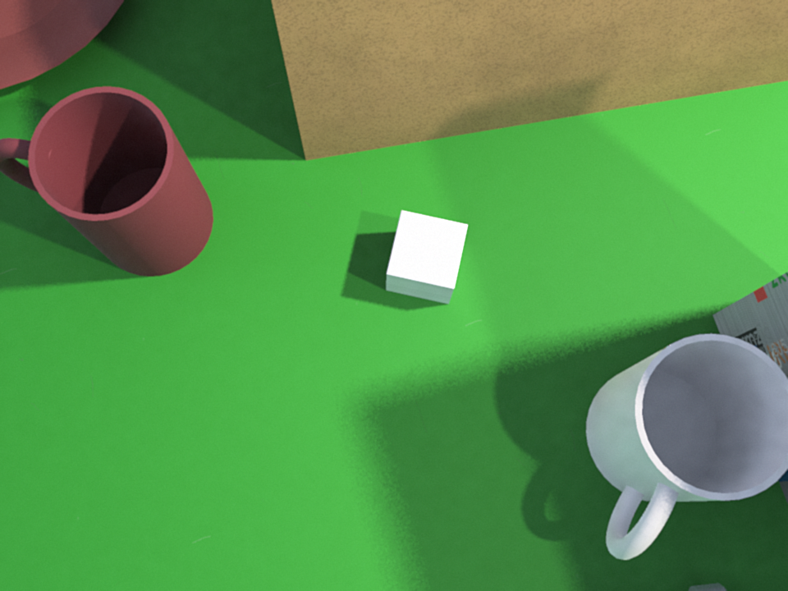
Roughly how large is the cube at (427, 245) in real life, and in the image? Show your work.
Physical size ≈ 4.6 cm
Edges: (416, 297), (434, 217)
Apparent size = √((434 - 416)² + (297 - 217)²) = 82 px
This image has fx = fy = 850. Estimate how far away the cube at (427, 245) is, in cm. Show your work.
Depth = focal length · physical size / apparent size = 850 · 4.6 / 82 = 47.7 cm
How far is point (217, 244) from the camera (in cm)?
49.4
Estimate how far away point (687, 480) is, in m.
0.46
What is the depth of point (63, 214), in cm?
39.8
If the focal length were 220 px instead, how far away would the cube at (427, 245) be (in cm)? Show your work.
Depth = focal length · physical size / apparent size = 220 · 4.6 / 82 = 12.3 cm
